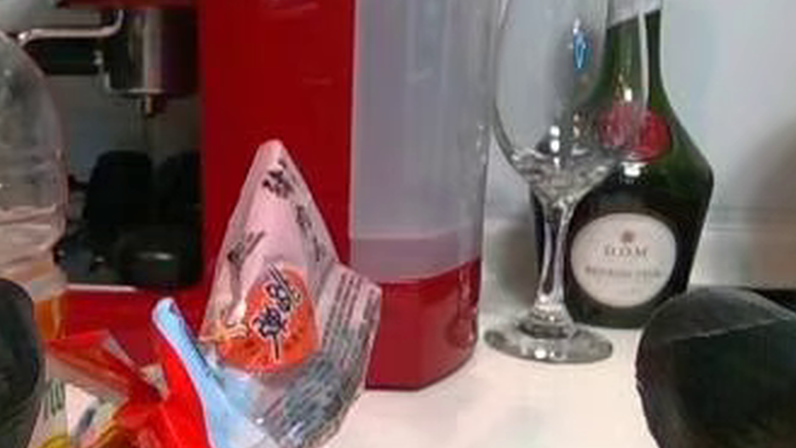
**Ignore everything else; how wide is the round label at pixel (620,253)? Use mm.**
57 mm.

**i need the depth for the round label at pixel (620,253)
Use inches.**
22.1 in.

